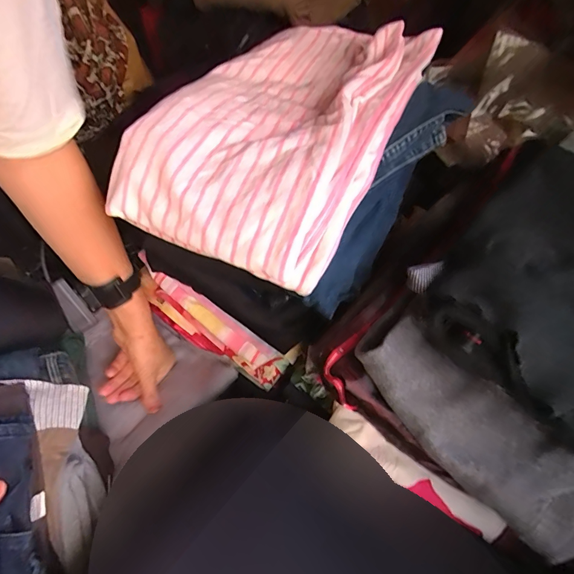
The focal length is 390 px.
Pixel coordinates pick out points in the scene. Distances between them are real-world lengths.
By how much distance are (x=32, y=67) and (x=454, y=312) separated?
40.4 centimetres

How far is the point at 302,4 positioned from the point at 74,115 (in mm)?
576

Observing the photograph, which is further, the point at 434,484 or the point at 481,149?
the point at 481,149

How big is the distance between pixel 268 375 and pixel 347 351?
194 millimetres

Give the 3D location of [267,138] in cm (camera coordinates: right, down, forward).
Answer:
(-1.9, -14.3, 37.6)

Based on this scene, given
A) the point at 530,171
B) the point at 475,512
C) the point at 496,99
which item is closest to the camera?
the point at 475,512

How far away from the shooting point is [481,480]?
0.336 m

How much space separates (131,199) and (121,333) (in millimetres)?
220

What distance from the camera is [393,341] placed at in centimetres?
34.9

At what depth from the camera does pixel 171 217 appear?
36.3 cm

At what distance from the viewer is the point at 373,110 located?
0.402 m

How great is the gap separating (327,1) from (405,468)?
32.84 inches

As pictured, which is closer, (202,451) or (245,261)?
(245,261)

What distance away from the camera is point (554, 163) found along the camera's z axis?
0.486 m

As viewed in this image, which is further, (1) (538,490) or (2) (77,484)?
(2) (77,484)

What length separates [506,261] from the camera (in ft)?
1.168

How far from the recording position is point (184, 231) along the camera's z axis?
1.170 feet

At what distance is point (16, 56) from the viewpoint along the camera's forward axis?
29.9 centimetres

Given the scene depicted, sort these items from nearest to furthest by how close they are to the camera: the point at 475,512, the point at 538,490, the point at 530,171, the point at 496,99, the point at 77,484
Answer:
1. the point at 538,490
2. the point at 475,512
3. the point at 77,484
4. the point at 530,171
5. the point at 496,99

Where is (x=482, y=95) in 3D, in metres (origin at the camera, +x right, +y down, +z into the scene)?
(0.321, -0.314, 0.637)

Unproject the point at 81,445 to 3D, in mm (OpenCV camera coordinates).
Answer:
(-259, 200, 490)

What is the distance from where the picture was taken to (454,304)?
0.329 metres

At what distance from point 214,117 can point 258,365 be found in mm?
317
